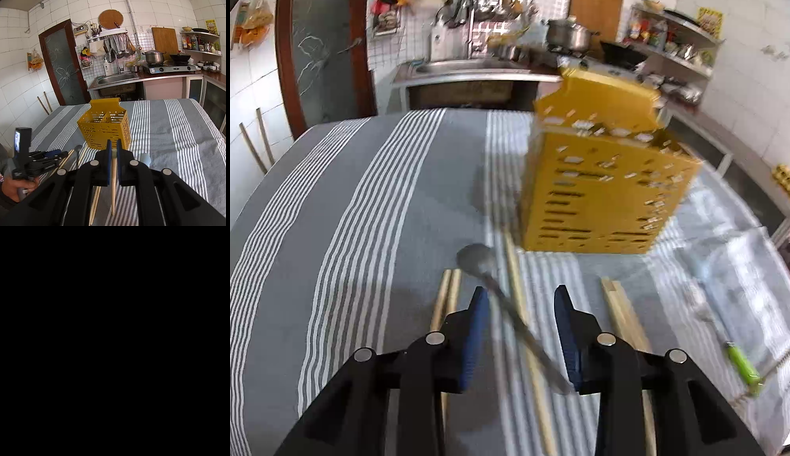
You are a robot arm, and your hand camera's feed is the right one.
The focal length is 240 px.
estimated 3D distance, the point at [646, 214] to the striped cloth at [370, 228] - 28.0 centimetres
the point at [357, 114]/the striped cloth at [370, 228] farther from lens - the point at [357, 114]
Euclidean distance the point at [320, 165] to the point at [577, 395] - 45.9 centimetres
Euclidean the point at [663, 350]–the point at [357, 114] - 169.2 centimetres
distance the point at [384, 105] to the point at [585, 97] - 145.2 centimetres
